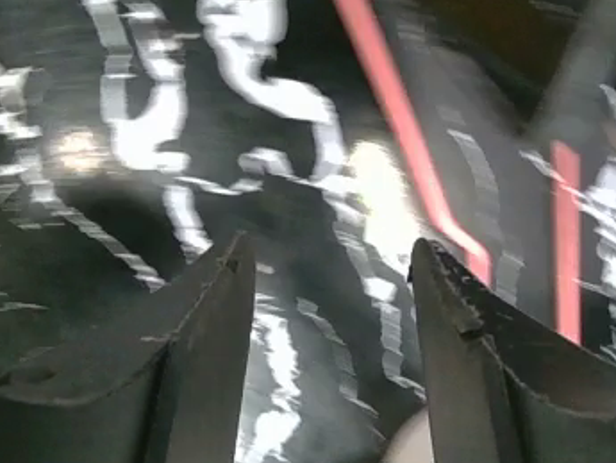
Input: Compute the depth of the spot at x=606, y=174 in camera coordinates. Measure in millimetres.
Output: 278 mm
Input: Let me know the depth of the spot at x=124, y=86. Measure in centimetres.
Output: 20.0 cm
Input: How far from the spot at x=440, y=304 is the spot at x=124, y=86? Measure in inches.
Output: 5.0 in
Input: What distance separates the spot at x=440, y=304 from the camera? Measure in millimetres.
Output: 111 mm
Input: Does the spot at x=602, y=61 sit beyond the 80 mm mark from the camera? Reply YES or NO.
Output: YES
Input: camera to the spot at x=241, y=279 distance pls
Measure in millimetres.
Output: 126 mm
